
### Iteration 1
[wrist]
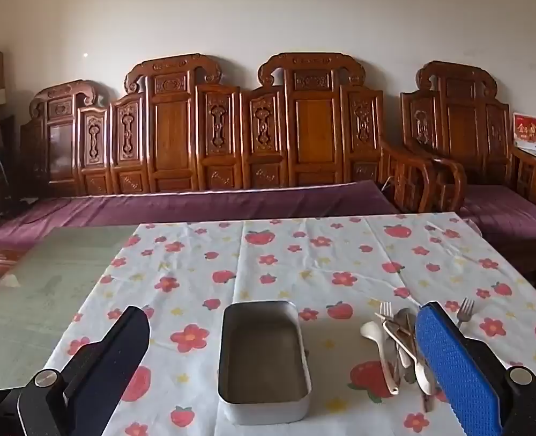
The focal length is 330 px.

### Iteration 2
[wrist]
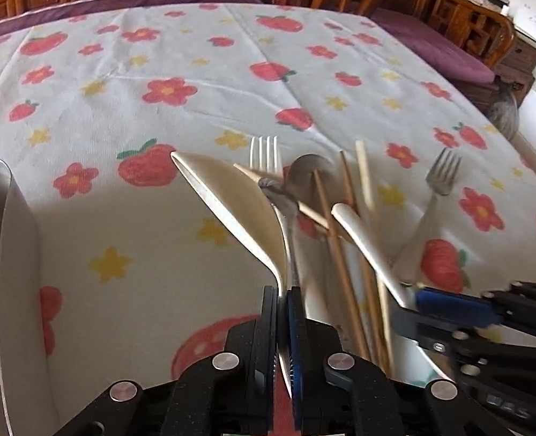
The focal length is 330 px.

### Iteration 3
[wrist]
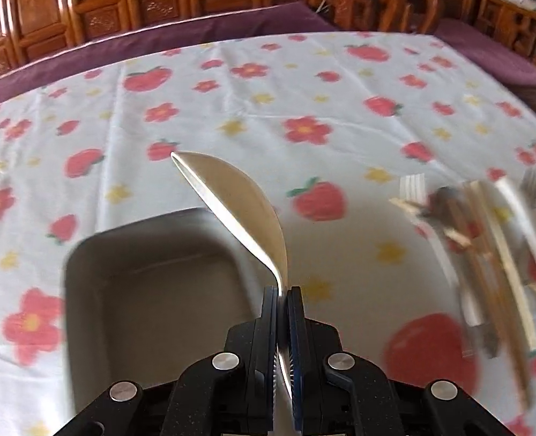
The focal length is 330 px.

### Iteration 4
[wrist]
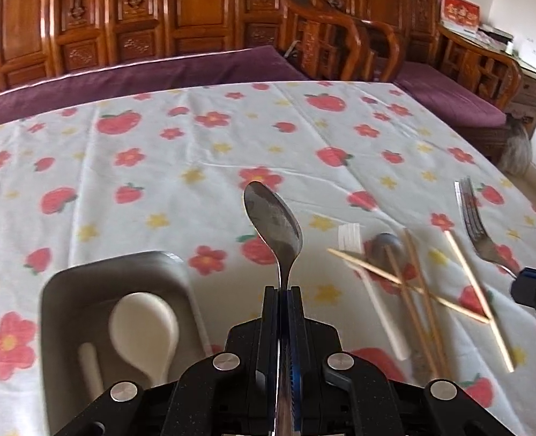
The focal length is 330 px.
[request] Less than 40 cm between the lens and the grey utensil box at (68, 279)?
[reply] Yes.
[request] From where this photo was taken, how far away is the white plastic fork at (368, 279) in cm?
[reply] 30.8 cm or so.
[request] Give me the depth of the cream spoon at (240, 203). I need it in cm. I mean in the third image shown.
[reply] Maybe 13.6 cm.
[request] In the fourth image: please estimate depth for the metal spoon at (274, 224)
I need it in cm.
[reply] The metal spoon at (274, 224) sits about 13.7 cm away.
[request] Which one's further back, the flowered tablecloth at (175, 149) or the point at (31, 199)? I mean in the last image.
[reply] The flowered tablecloth at (175, 149) is deeper.
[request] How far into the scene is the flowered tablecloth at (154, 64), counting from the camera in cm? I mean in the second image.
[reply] It's about 33.6 cm away.
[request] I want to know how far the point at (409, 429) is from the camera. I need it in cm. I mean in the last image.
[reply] Approximately 6.0 cm.
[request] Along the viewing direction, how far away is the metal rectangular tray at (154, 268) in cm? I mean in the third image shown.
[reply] Roughly 23.9 cm.
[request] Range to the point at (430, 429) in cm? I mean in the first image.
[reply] 33.9 cm.
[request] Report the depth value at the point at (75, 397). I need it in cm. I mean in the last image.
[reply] It's 19.6 cm away.
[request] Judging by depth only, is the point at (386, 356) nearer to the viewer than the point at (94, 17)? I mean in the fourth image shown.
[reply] Yes.
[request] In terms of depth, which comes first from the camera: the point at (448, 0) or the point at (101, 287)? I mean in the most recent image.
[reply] The point at (101, 287) is closer to the camera.
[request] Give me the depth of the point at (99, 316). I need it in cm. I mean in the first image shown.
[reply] Approximately 59.1 cm.
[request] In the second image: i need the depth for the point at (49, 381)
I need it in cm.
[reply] Approximately 13.2 cm.
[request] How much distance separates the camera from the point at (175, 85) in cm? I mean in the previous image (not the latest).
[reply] I'd estimate 43.8 cm.
